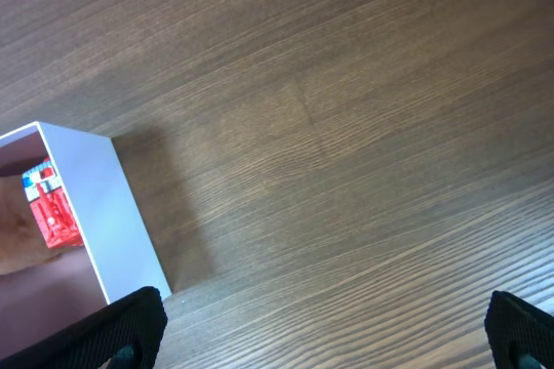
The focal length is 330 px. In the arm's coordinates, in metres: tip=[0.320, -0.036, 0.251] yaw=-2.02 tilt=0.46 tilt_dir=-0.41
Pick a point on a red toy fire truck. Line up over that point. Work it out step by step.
Red toy fire truck: at (41, 179)
Where the gripper would land: (331, 224)
Error right in the picture ~ -0.262 m
Error up in the picture ~ 0.044 m
Picture right, in the arm's axes = (cos(yaw), sin(yaw)) = (cos(-2.02), sin(-2.02)) = (-0.434, -0.901)
Picture up, in the arm's axes = (-sin(yaw), cos(yaw)) = (0.901, -0.434)
Move = error right * picture right + error up * picture up = -0.262 * (-0.434, -0.901) + 0.044 * (0.901, -0.434) = (0.153, 0.217) m
Target = tip + move = (0.320, -0.036) + (0.153, 0.217) = (0.473, 0.181) m
Distance to move = sqrt(0.153**2 + 0.217**2) = 0.266 m
Lined up before the move (within 0.02 m)? 0.266 >= 0.02, so no
